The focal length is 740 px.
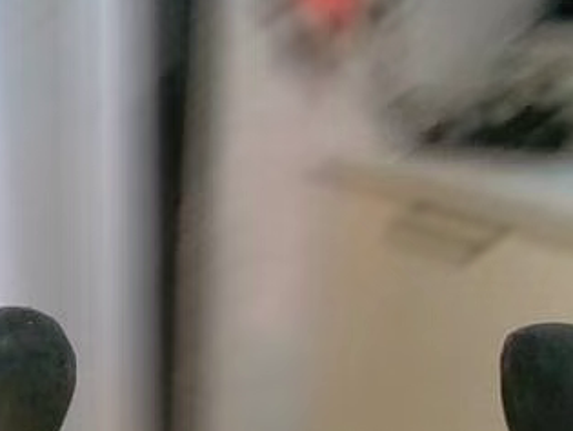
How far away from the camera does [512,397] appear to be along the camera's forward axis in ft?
0.334

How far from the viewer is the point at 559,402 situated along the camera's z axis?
89 millimetres

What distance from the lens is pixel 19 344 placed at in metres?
0.083

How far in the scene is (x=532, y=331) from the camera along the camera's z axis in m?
0.101

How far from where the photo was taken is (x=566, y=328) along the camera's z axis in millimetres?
99

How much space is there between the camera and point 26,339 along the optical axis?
0.086m

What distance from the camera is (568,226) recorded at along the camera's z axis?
3.094 feet

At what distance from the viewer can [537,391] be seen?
94 millimetres
